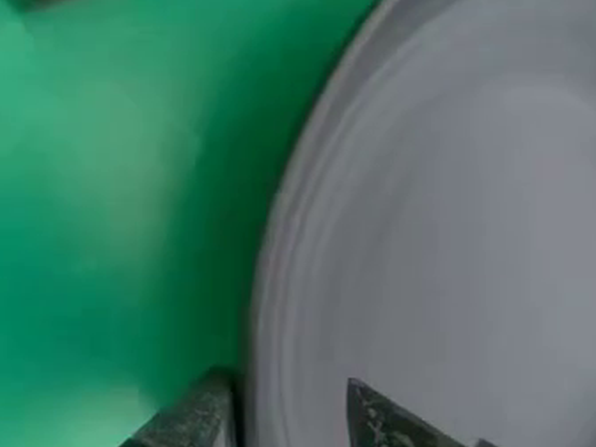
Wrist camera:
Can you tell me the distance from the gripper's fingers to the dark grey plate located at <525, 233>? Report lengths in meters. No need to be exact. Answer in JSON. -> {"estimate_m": 0.09}
